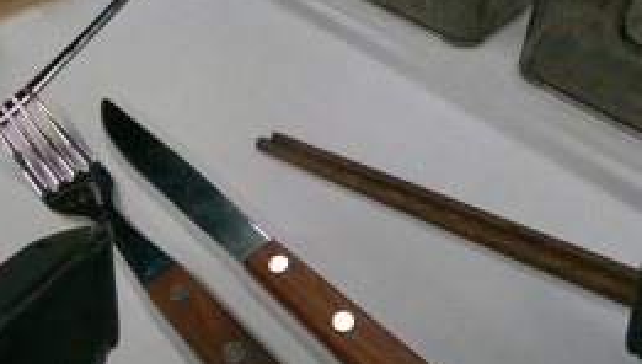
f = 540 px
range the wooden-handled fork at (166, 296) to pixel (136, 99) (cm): 10.6
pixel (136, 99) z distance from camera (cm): 22.7
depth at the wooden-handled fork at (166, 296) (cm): 15.2
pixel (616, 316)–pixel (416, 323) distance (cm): 5.4
